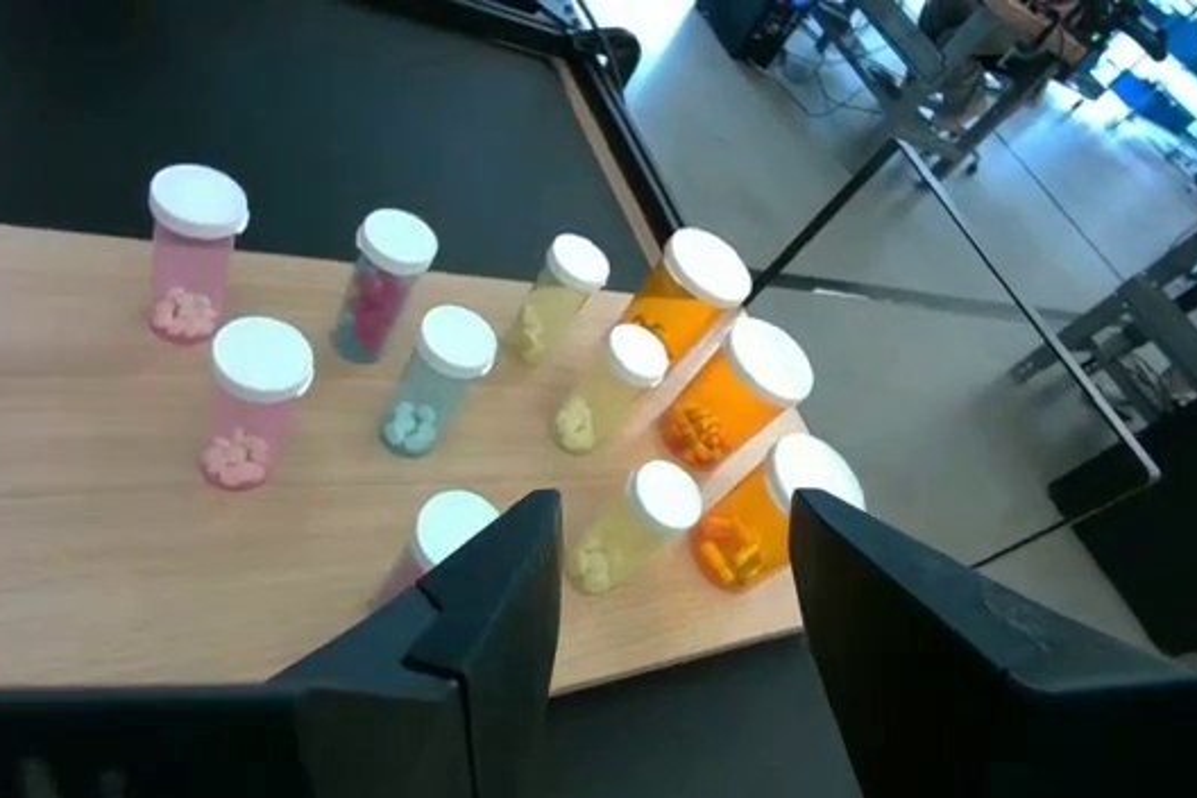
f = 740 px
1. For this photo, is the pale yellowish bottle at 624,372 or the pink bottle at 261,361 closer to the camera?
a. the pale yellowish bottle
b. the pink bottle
b. the pink bottle
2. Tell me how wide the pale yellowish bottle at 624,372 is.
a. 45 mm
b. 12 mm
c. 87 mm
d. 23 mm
d. 23 mm
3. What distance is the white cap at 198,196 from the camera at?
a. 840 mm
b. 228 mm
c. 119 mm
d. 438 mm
b. 228 mm
